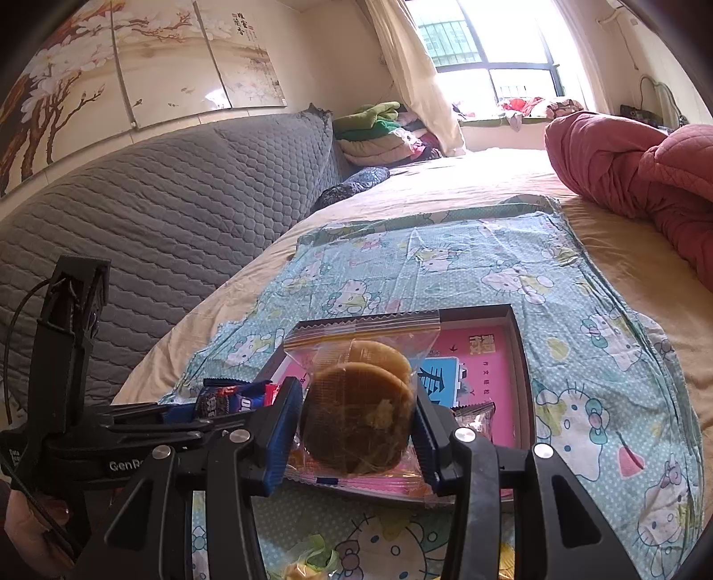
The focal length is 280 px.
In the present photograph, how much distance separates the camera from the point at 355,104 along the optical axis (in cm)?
204.9

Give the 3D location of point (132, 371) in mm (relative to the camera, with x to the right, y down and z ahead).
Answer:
(-529, 141, 486)

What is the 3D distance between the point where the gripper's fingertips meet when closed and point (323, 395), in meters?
0.036

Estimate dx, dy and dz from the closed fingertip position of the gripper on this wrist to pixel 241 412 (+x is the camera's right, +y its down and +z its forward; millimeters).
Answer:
(-73, 27, 28)

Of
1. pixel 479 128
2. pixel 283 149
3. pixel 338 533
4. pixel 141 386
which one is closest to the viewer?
pixel 338 533

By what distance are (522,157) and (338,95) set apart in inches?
76.77

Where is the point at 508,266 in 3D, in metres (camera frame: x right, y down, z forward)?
(0.259, -0.078, 0.402)

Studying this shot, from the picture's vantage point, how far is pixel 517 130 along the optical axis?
1866 millimetres

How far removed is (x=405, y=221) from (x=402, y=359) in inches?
24.34

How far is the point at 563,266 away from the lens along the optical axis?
1.164 feet

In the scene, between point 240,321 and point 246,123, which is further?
point 246,123

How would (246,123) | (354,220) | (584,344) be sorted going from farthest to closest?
1. (246,123)
2. (354,220)
3. (584,344)

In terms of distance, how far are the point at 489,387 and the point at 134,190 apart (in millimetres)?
915

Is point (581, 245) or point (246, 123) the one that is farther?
point (246, 123)

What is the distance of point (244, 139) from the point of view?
93.1 centimetres

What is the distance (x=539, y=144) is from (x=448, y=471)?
3.030 meters

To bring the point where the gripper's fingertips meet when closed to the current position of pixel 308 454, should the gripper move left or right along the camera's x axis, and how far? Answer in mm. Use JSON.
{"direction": "left", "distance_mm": 19}

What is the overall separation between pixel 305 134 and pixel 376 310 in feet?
4.499

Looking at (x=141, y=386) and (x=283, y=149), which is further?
(x=283, y=149)

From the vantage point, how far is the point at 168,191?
635 millimetres

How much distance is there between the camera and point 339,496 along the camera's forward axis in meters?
0.190

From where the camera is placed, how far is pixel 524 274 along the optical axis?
371 mm

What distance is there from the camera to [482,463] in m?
0.060

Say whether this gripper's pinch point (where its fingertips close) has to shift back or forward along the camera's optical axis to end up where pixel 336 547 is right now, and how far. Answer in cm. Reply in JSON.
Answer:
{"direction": "forward", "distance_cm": 3.1}

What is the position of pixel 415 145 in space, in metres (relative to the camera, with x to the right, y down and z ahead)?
(0.429, -1.142, 1.592)

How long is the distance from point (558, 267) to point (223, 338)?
24.23 inches

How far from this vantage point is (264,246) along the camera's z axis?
96.7cm
